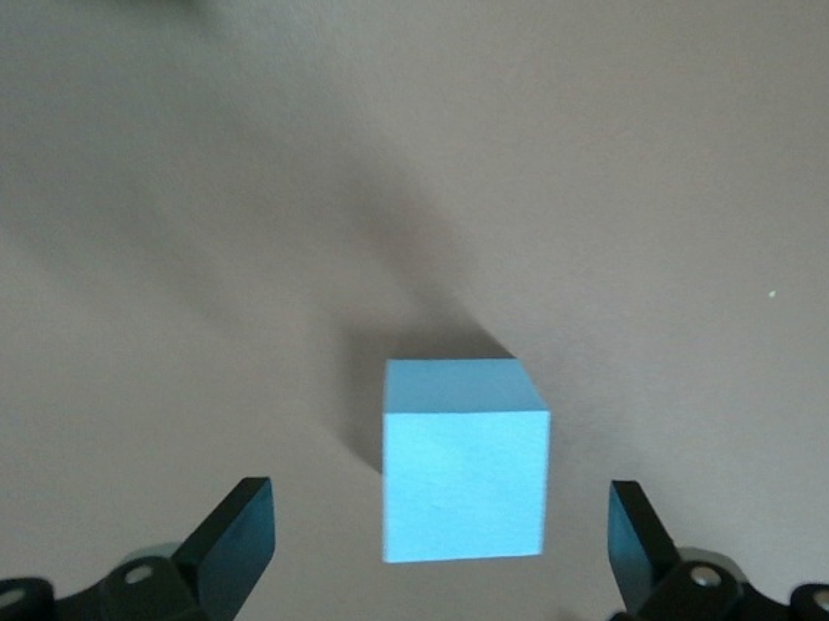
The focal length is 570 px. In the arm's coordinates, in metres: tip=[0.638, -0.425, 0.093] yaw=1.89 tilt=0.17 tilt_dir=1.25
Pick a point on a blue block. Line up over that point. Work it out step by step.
Blue block: pixel (465, 456)
Where the gripper would land: (432, 452)
Offset right in the picture ≈ 0.012 m
Offset up in the picture ≈ -0.002 m
Picture right, in the arm's axes = (cos(yaw), sin(yaw)) = (cos(1.89), sin(1.89)) = (-0.314, 0.949)
Picture up, in the arm's axes = (-sin(yaw), cos(yaw)) = (-0.949, -0.314)
Move = offset right × picture right + offset up × picture up = 0.012 × (-0.314, 0.949) + (-0.002) × (-0.949, -0.314) = (-0.002, 0.012) m
New position = tip + move = (0.638, -0.425) + (-0.002, 0.012) = (0.636, -0.413) m
Distance to move = √((-0.002)² + 0.012²) = 0.012 m
Lined up already (within 0.02 m)? 0.012 < 0.02, so yes
